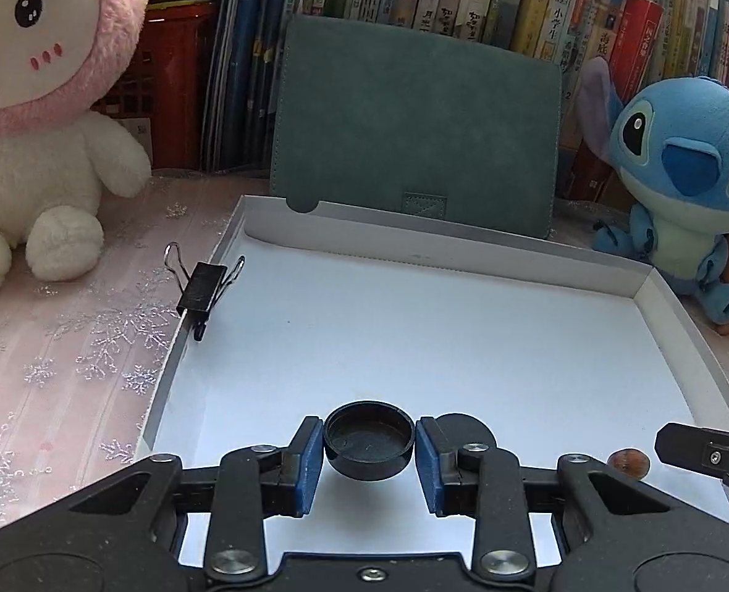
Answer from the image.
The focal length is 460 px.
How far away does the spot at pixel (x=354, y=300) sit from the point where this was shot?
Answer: 10.2 in from the camera.
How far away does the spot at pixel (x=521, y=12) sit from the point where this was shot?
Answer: 13.0 in from the camera.
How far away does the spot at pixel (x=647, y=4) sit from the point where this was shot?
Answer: 11.1 in from the camera.
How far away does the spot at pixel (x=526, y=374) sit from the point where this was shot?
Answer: 9.3 in from the camera.
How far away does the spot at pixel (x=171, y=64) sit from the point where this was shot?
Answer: 11.1 in from the camera.
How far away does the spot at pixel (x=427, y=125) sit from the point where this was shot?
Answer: 12.0 in from the camera.
